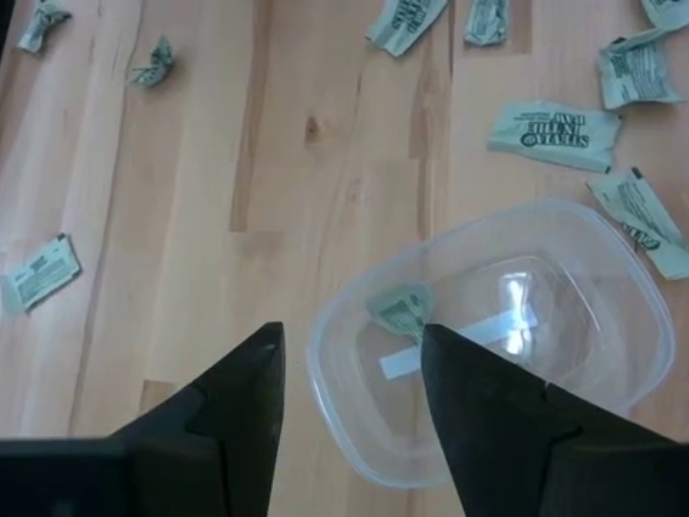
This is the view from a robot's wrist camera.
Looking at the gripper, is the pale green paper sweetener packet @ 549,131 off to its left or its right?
right
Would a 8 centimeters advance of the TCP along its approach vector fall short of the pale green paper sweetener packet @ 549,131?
Yes
